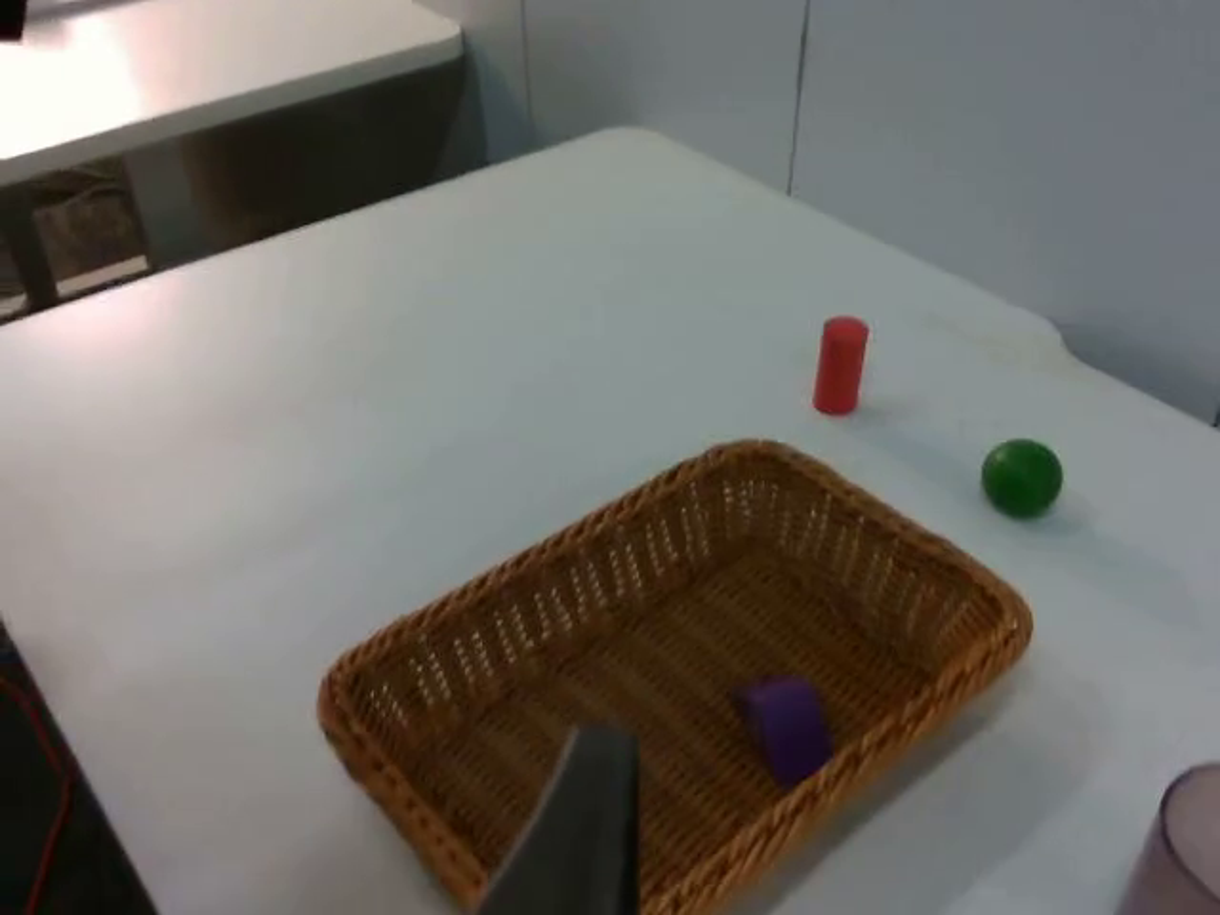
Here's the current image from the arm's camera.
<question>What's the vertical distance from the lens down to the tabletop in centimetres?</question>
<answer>45.1</answer>
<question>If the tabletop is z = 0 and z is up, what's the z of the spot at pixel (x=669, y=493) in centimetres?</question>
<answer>6.2</answer>
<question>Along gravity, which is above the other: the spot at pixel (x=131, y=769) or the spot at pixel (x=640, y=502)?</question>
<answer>spot at pixel (x=640, y=502)</answer>
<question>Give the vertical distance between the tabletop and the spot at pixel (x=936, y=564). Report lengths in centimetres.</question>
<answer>6.1</answer>
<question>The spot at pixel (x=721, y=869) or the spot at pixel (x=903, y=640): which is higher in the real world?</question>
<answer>spot at pixel (x=721, y=869)</answer>
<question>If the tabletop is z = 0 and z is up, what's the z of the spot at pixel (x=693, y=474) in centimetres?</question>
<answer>6.4</answer>
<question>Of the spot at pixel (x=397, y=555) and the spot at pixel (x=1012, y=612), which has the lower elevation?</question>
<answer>spot at pixel (x=397, y=555)</answer>
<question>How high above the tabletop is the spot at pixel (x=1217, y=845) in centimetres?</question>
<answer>5.7</answer>
